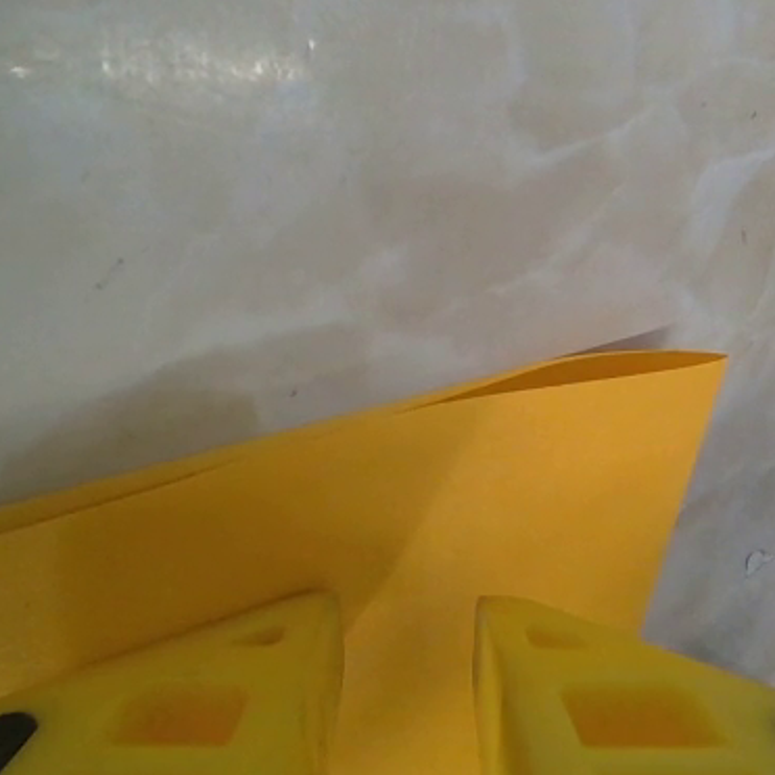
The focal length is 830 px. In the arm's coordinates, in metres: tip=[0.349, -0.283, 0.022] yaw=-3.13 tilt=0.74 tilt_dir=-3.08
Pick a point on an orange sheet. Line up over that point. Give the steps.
Orange sheet: pixel (529, 483)
Going straight down, the gripper lands at: (387, 620)
Offset right in the picture ≈ 0.023 m
Offset up in the picture ≈ 0.010 m
Picture right, in the arm's axes = (cos(yaw), sin(yaw)) = (cos(-3.13), sin(-3.13)) = (-1.000, -0.012)
Picture up, in the arm's axes = (-sin(yaw), cos(yaw)) = (0.012, -1.000)
Move = offset right * picture right + offset up * picture up = 0.023 * (-1.000, -0.012) + 0.010 * (0.012, -1.000) = (-0.023, -0.010) m
Target = tip + move = (0.349, -0.283) + (-0.023, -0.010) = (0.326, -0.293) m
Length of the move = sqrt((-0.023)^2 + (-0.010)^2) = 0.025 m
Already lined up (within 0.02 m)? 0.025 >= 0.02, so no
